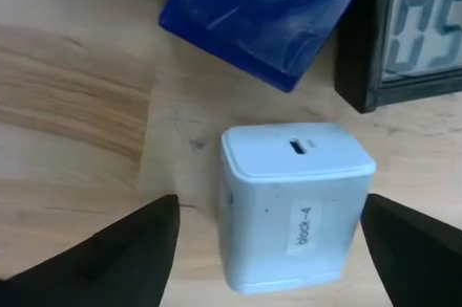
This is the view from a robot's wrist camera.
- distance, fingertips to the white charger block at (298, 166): 3 cm
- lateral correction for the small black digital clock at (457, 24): right
